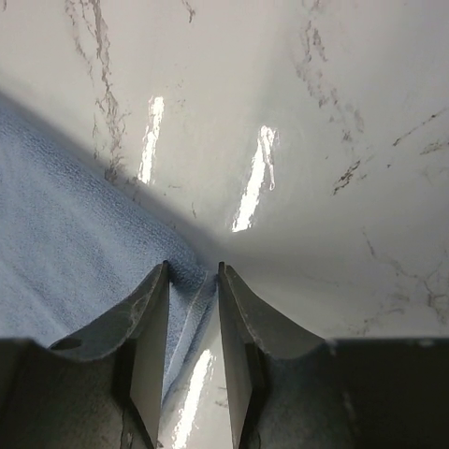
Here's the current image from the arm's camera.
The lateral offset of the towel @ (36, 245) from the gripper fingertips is 0.093 m left.
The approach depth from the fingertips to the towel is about 0.050 m.
